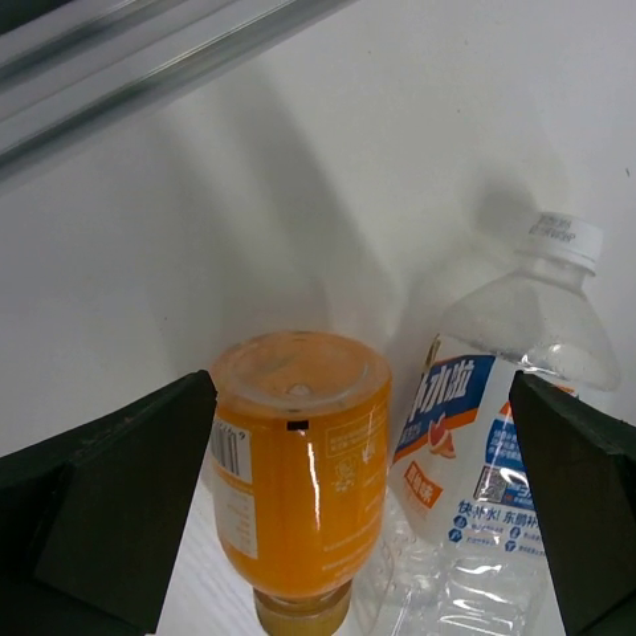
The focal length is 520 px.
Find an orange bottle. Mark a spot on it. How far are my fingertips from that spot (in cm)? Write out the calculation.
Where the fingertips would meet: pixel (360, 383), depth ≈ 14.9 cm
Orange bottle: pixel (301, 420), depth ≈ 15.1 cm
Ahead = object depth - fingertip depth = 15.1 - 14.9 = 0.2 cm
Right of the fingertips ≈ -1.7 cm
Down from the fingertips ≈ 1.1 cm
Distance = sqrt(ahead^2 + right^2 + down^2) = sqrt(0.2^2 + (-1.7)^2 + 1.1^2) = 2.0 cm
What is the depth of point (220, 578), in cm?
22.7
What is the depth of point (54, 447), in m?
0.091
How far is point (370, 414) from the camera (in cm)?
16.3
